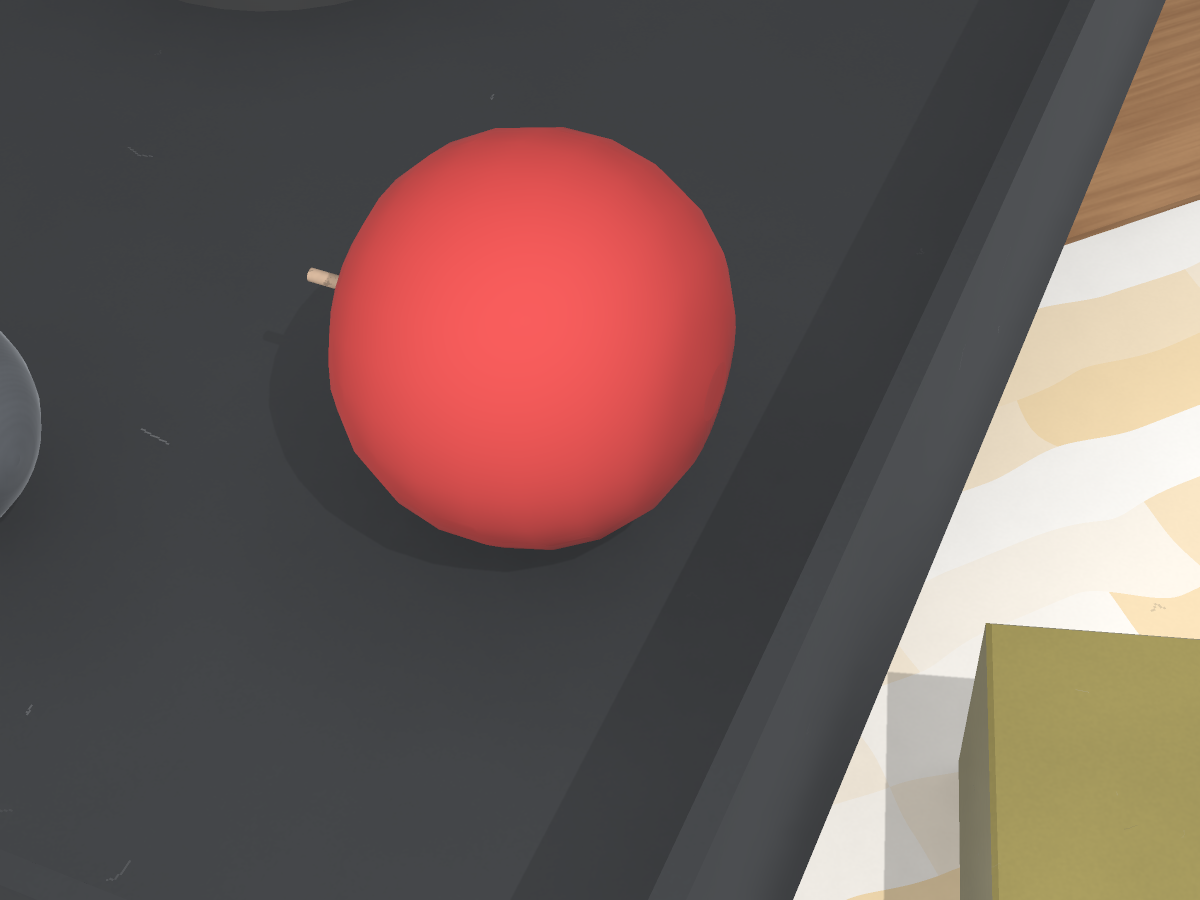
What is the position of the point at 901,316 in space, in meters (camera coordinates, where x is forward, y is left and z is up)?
(0.406, -0.060, 0.026)

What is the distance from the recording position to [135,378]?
397 millimetres

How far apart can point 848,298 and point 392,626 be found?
4.67 inches

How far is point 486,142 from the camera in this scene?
0.334 meters

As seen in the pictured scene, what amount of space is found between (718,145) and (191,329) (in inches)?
4.75

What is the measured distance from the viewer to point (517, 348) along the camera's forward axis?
1.034 ft

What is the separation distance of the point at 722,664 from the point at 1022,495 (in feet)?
0.234

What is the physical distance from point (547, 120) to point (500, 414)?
14.9 cm

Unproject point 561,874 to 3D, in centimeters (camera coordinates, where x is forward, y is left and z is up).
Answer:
(32.0, 0.6, -6.6)

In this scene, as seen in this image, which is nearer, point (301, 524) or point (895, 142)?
point (301, 524)

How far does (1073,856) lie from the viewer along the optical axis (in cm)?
28.3

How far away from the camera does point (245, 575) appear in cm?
36.3

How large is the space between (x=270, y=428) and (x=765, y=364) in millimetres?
96

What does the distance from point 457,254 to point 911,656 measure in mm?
107

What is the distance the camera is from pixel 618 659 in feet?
1.145

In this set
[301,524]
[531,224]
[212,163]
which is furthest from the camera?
[212,163]

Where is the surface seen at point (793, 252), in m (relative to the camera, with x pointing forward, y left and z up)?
(0.420, -0.040, 0.040)

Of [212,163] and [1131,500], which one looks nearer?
[1131,500]

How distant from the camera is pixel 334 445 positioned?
1.261ft

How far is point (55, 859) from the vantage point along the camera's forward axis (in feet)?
1.061

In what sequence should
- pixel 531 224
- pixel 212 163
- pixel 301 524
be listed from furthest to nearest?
pixel 212 163, pixel 301 524, pixel 531 224

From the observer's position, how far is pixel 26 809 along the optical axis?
330 millimetres
